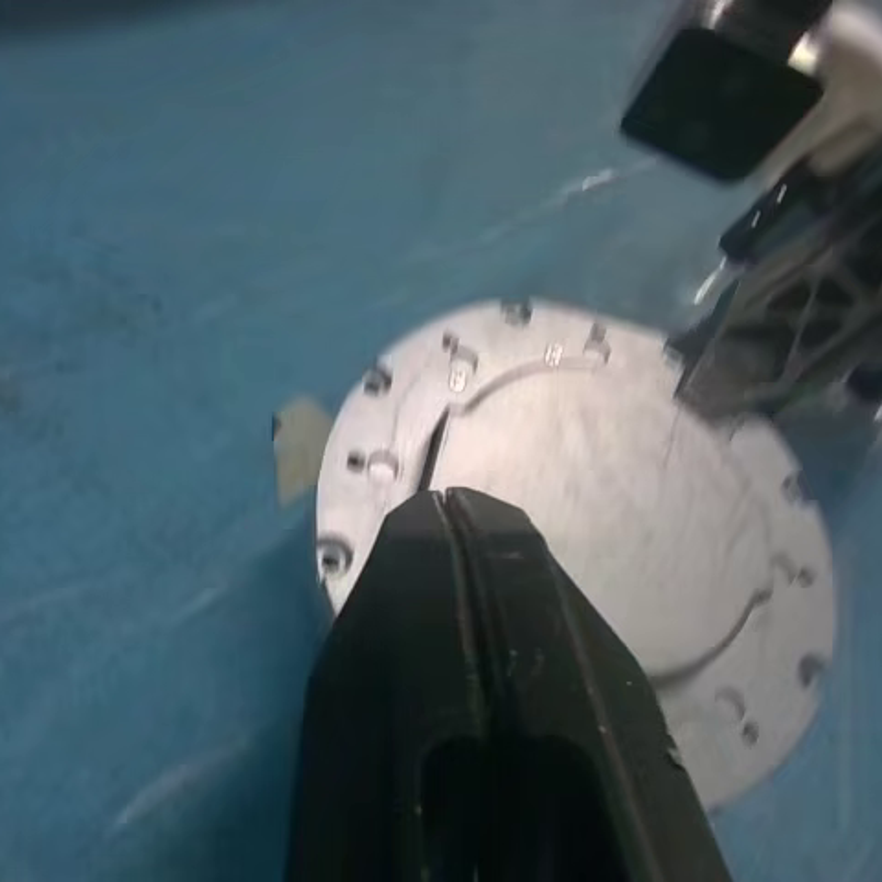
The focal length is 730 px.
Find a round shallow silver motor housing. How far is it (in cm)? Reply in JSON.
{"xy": [682, 522], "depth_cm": 12.8}
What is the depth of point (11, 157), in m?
0.26
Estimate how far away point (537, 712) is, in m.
0.06
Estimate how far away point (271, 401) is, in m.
0.19
